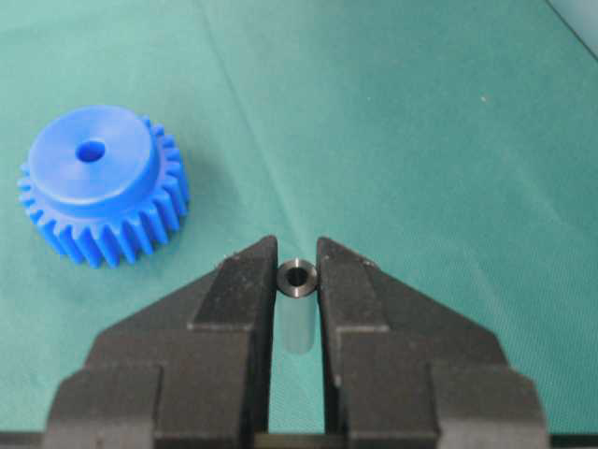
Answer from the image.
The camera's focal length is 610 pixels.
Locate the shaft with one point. (299,277)
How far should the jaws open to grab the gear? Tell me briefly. Measured across, the gear comes to 77 millimeters.
